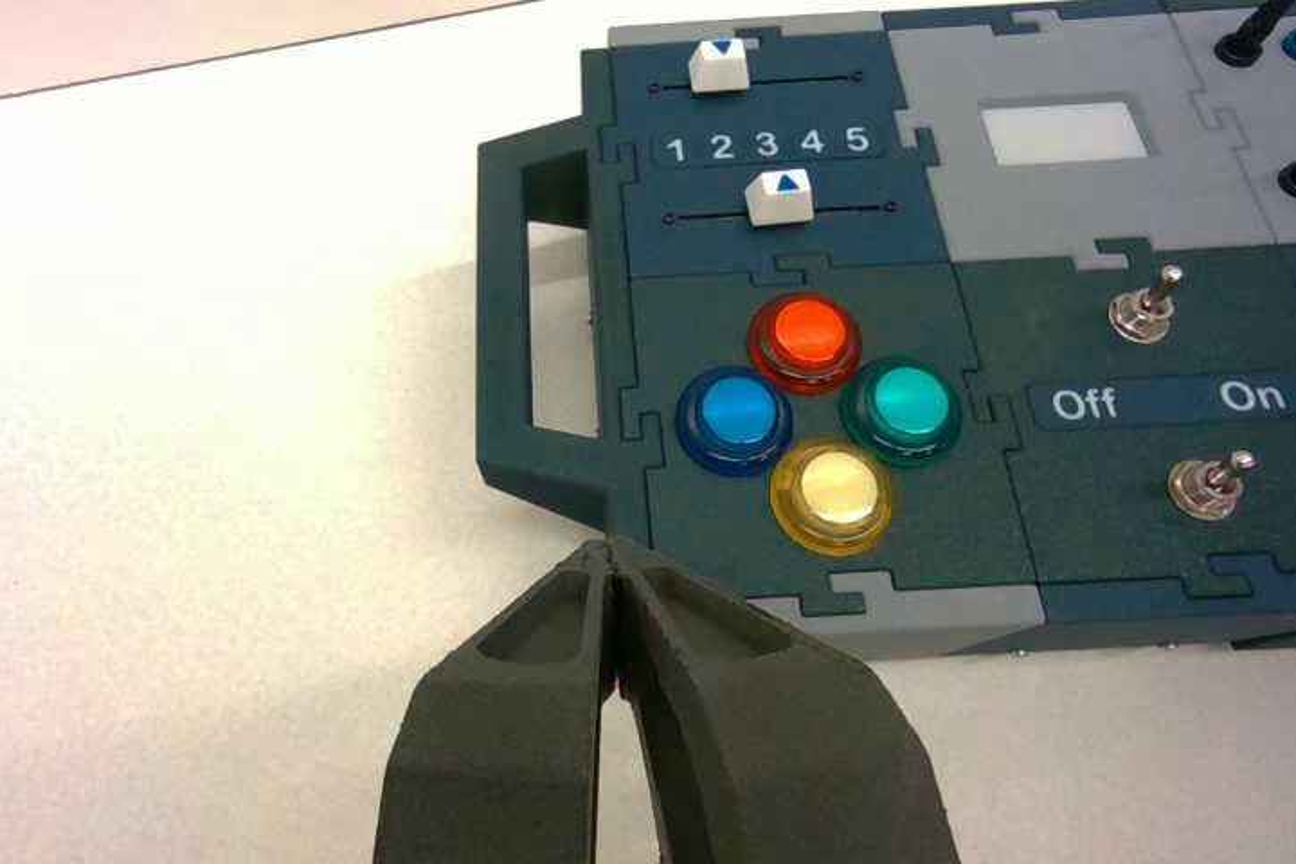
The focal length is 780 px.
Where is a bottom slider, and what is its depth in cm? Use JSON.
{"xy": [780, 197], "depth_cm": 23.5}
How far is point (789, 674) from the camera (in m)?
0.08
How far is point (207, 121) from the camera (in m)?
0.39
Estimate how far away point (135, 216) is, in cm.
36.7
